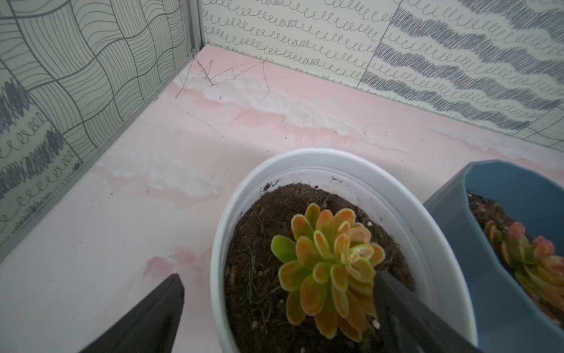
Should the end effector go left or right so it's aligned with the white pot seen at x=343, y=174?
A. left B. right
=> B. right
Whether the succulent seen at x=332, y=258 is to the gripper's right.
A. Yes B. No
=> A. Yes
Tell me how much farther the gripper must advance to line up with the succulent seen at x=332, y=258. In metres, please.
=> 0.008 m
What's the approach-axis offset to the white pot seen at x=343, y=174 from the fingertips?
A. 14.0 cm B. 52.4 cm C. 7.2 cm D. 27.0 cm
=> C. 7.2 cm
